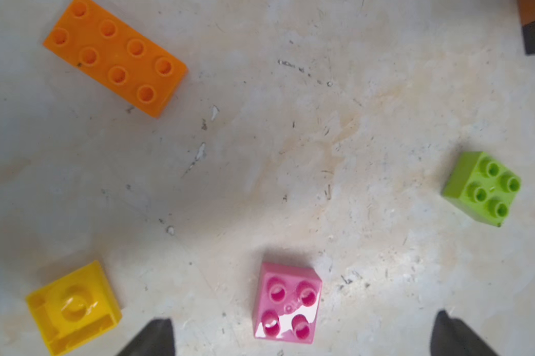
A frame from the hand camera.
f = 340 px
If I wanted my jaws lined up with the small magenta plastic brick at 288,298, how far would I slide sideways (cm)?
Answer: left: 0.3 cm
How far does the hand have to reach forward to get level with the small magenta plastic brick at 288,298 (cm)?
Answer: about 5.9 cm
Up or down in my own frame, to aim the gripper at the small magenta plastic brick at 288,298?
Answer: down
